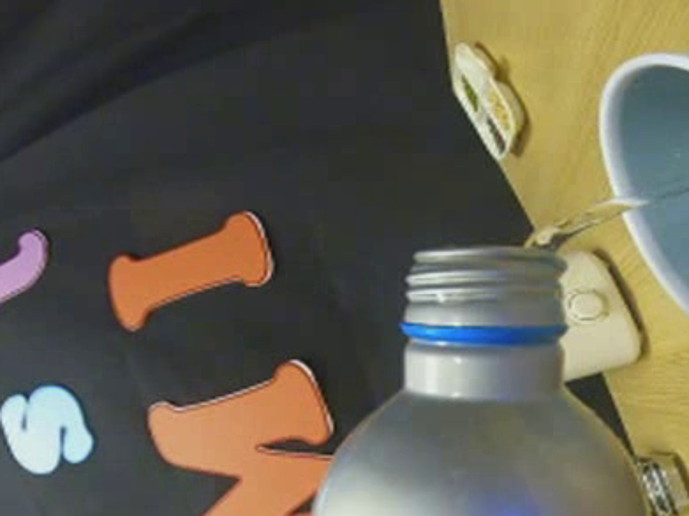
Which is closest to the camera between pixel (411, 182) and pixel (459, 393)?
=> Pixel (459, 393) is nearer the lens.
pixel (381, 374) further than 50 cm from cam
True or false?
=> True
how far is pixel (328, 117) from pixel (71, 99) in real life
[centimeters]
=> I'd say 48.0 cm.
Which is closer to the camera if you compare pixel (538, 261) and pixel (358, 39)?
=> It looks like pixel (538, 261) is nearer.
How far away from the viewer does pixel (328, 117) sit? [centimeters]
=> Pixel (328, 117) sits about 88.1 cm away.
What's the depth to pixel (71, 99)? [centimeters]
=> 93.2 cm, roughly.
what's the real distance pixel (411, 182) to pixel (358, 39)
[centimeters]
=> Estimated: 30.1 cm.
